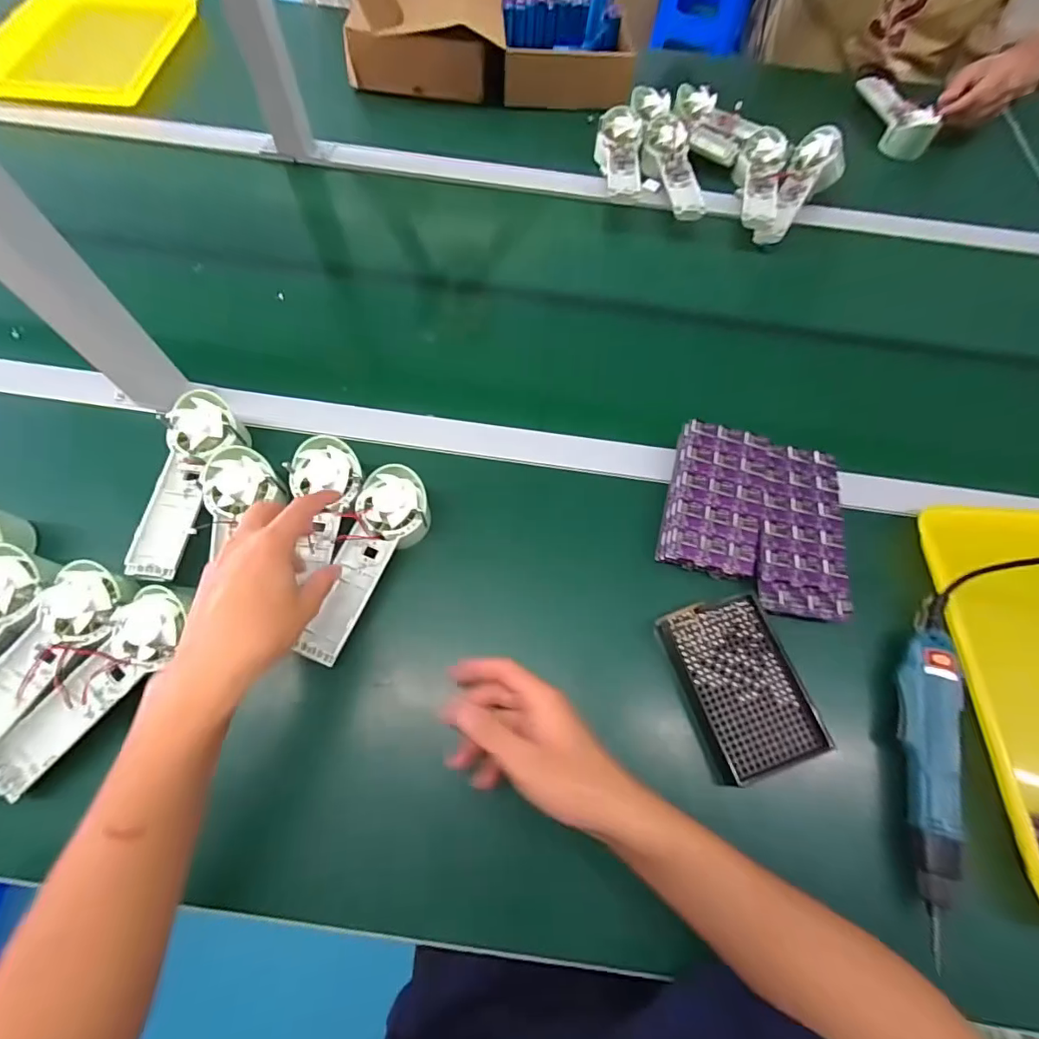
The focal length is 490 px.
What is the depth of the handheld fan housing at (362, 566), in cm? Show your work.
Endpoints: (411, 468), (329, 667)
Real size ~ 18.8 cm
Size in pixels = sqrt((411 - 329)**2 + (667 - 468)**2) = 215 px
Distance from the camera = focal length * real size / size in pixels = 490 * 18.8 / 215 = 42.8 cm
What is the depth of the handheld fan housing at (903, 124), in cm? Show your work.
Endpoints: (855, 85), (938, 133)
Real size ~ 15.3 cm
Size in pixels = sqrt((938 - 855)**2 + (133 - 85)**2) = 96 px
Distance from the camera = focal length * real size / size in pixels = 490 * 15.3 / 96 = 78.1 cm
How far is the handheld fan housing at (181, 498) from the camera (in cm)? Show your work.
Endpoints: (225, 400), (124, 574)
Real size ~ 18.6 cm
Size in pixels = sqrt((225 - 124)**2 + (574 - 400)**2) = 201 px
Distance from the camera = focal length * real size / size in pixels = 490 * 18.6 / 201 = 45.3 cm
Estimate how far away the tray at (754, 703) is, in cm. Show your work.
Endpoints: (692, 604), (766, 776)
Real size ~ 16.1 cm
Size in pixels = sqrt((766 - 692)**2 + (776 - 604)**2) = 187 px
Distance from the camera = focal length * real size / size in pixels = 490 * 16.1 / 187 = 42.2 cm
